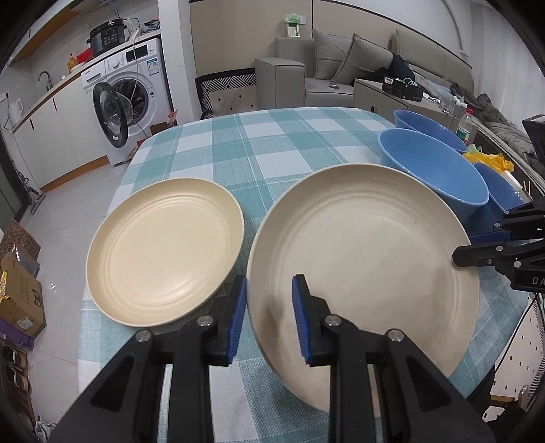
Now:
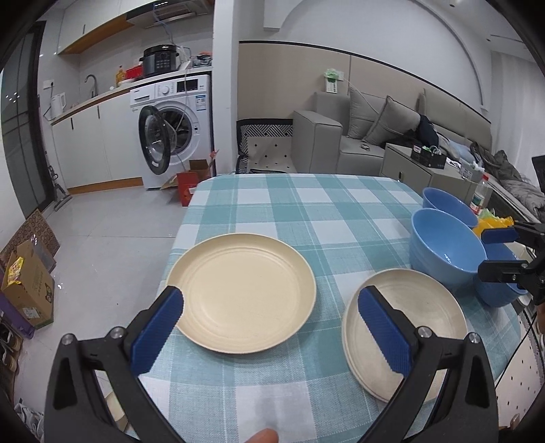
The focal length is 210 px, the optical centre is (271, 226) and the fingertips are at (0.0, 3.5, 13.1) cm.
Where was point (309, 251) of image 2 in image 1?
[249, 188]
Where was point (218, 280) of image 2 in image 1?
[141, 240]
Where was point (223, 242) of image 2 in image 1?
[149, 195]
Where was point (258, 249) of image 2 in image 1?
[186, 195]
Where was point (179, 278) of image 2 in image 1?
[103, 246]
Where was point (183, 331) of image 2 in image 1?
[101, 308]
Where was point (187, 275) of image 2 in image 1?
[111, 241]
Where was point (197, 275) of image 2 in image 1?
[120, 239]
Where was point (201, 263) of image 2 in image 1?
[125, 224]
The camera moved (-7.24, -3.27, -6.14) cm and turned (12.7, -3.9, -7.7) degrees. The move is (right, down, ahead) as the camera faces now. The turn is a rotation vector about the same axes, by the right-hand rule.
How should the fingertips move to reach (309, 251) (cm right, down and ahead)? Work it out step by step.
In image 1: (249, 188)
Lens distortion: small
Corrected for the turn = (249, 188) rotated by (-12.7, 3.9, 7.7) degrees = (266, 233)
Disparity in x = 266 - 309 = -43 px
Pixels from centre = 266 - 271 = -5 px
Depth = (focal length × move right - pixels from centre × move ahead) / disparity = (210 × (-7.24) - (-5) × (-6.14)) / (-43) = (-1520.4 - 30.7) / (-43) = -1551.1 / (-43) = 36.1 cm
Right of the camera ≈ 6.8 cm
Down from the camera ≈ 4.4 cm
Offset = (right, down, depth) - fingertips = (6.8, 4.4, 36.1) - (0.0, 3.5, 13.1) = (6.8, 0.9, 23.0) cm
Between the fingers? no
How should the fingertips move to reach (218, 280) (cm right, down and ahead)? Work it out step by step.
In image 1: (141, 240)
Lens distortion: too large to triangulate
Estimated depth ≈ 28.6 cm
Right of the camera ≈ -7.5 cm
Down from the camera ≈ 7.8 cm
Offset = (right, down, depth) - fingertips = (-7.5, 7.8, 28.6) - (0.0, 3.5, 13.1) = (-7.5, 4.3, 15.5) cm
Between the fingers? no
